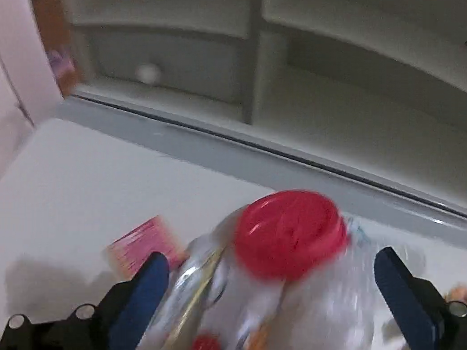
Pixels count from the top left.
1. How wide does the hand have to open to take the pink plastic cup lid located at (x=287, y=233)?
That'd be about 83 millimetres.
